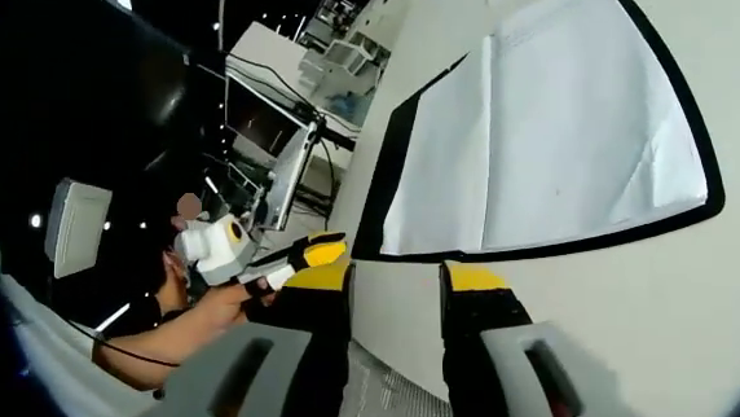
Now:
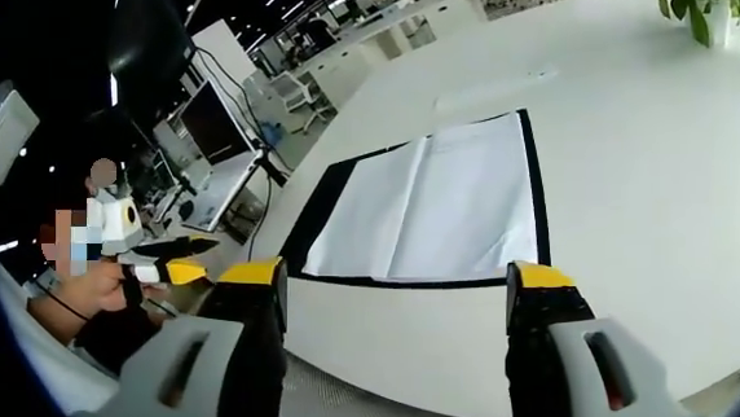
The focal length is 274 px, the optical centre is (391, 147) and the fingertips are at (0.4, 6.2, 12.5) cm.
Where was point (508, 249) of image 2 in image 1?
[664, 169]
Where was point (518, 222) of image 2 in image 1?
[661, 117]
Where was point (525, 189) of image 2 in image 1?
[649, 59]
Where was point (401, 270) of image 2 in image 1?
[500, 232]
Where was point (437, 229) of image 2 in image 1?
[542, 154]
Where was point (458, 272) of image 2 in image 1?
[586, 224]
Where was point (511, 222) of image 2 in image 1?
[652, 119]
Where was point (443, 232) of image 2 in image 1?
[551, 157]
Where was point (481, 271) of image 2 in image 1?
[624, 217]
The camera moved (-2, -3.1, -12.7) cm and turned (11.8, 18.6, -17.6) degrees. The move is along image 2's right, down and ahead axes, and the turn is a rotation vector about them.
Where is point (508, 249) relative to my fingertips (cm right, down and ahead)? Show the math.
Same point in image 1: (664, 169)
Lens distortion: too large to triangulate
Depth ≈ 26.4 cm
Right of the camera ≈ 12.8 cm
Down from the camera ≈ 11.1 cm
From the fingertips = (right, down, depth) − fingertips = (12.8, 11.1, 26.4) − (0.4, 6.2, 12.5) = (12.4, 4.9, 13.9) cm
Would closing now pinch that exact spot? no
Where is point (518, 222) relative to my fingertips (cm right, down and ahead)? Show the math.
Same point in image 1: (661, 117)
Lens distortion: too large to triangulate
Depth ≈ 28.5 cm
Right of the camera ≈ 14.7 cm
Down from the camera ≈ 8.7 cm
From the fingertips = (right, down, depth) − fingertips = (14.7, 8.7, 28.5) − (0.4, 6.2, 12.5) = (14.3, 2.5, 16.0) cm
Would closing now pinch that exact spot? no
